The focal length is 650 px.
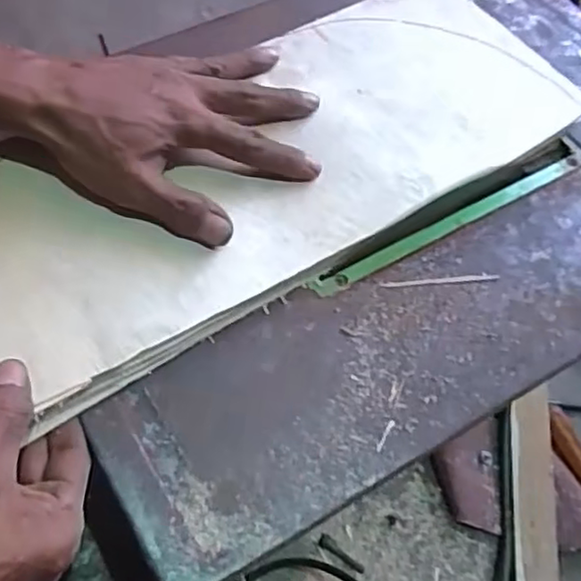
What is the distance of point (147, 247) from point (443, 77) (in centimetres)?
24.7

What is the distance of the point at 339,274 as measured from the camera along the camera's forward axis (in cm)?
40.3

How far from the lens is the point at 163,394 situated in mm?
346

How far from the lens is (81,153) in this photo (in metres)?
0.337

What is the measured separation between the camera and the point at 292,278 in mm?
384

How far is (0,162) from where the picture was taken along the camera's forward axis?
353 mm

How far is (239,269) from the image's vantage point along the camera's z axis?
0.366 m

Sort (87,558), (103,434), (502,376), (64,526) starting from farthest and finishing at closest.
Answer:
(87,558), (502,376), (103,434), (64,526)

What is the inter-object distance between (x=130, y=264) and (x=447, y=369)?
186 millimetres

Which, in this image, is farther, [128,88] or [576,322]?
[576,322]

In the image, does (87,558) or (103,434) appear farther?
(87,558)

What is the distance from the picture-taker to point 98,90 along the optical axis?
33.8 centimetres

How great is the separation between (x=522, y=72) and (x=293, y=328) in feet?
0.828

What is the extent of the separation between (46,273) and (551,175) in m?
0.344

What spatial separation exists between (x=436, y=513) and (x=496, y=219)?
0.927 ft

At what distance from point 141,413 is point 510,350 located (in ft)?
0.701

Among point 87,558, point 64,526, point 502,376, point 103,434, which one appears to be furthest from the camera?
point 87,558

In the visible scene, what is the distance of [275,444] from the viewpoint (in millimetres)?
348

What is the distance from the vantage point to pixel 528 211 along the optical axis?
1.509ft

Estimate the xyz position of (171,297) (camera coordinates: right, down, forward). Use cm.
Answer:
(-6.6, 0.4, 34.8)

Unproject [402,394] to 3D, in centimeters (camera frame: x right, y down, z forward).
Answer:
(5.6, 5.5, 37.8)

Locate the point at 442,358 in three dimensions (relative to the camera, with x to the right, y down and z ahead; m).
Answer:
(0.081, 0.037, 0.396)
